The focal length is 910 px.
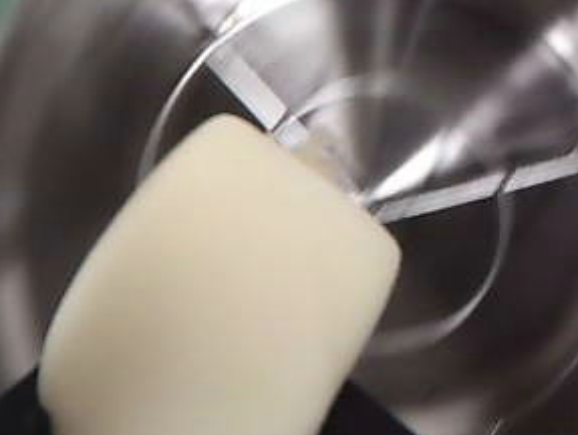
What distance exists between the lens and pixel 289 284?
10.9 cm

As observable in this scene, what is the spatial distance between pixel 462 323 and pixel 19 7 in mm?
136

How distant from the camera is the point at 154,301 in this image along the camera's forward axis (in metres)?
0.106

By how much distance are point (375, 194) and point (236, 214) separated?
12.2 cm

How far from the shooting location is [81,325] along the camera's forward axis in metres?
0.106

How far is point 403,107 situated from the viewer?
0.221 meters

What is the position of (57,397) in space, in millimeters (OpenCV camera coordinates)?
(-27, 21, 106)

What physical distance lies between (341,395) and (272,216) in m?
0.023

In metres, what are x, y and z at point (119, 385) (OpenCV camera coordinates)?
(-0.020, 0.020, 0.105)

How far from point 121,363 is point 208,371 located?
0.033 ft

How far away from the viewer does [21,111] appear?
0.163 m

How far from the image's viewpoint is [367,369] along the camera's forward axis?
0.237 meters

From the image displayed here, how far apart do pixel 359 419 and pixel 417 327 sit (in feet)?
0.441

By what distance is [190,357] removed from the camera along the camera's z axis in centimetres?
10.5

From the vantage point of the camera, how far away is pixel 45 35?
0.162m

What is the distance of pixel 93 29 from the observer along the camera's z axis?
170 mm

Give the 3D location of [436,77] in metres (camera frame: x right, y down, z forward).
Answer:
(0.034, -0.033, 0.217)
